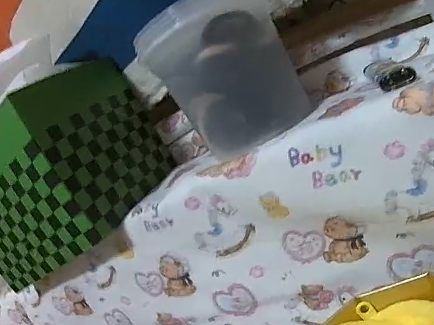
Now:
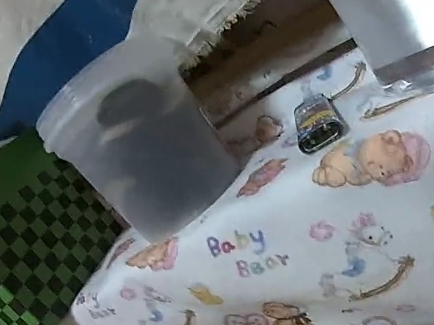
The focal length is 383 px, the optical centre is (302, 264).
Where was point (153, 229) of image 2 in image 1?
[231, 145]
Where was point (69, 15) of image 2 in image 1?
out of view
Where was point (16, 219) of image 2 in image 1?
[84, 129]
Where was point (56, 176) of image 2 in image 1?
[124, 103]
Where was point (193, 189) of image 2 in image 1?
[274, 113]
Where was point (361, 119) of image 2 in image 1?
[430, 72]
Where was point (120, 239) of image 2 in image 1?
[179, 167]
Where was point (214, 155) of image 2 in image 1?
[294, 91]
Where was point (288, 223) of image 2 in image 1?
[366, 140]
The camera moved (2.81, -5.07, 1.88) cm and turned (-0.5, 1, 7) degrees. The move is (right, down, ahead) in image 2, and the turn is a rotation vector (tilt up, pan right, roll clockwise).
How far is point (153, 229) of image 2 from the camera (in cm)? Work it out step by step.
Same point in image 1: (231, 145)
Lens distortion: too large to triangulate
Depth by eye: about 21.2 cm
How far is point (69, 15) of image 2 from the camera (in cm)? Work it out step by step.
Same point in image 1: out of view, so can't triangulate
Depth by eye: about 19.4 cm
